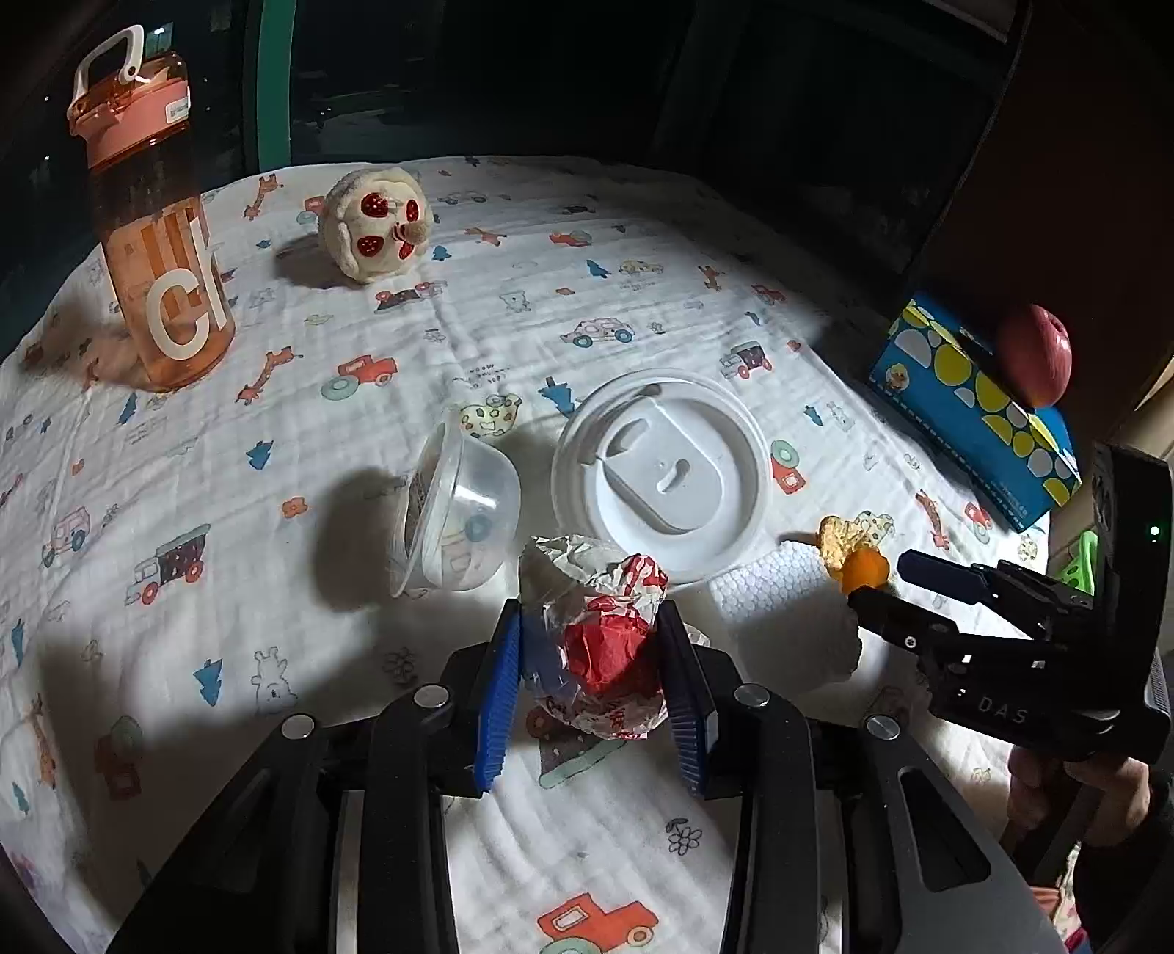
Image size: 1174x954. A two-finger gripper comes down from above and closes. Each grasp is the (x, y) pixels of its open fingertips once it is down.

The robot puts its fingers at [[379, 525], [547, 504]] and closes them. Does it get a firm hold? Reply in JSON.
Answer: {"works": true}

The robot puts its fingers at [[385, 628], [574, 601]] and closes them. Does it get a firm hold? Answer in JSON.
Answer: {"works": false, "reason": "misses"}

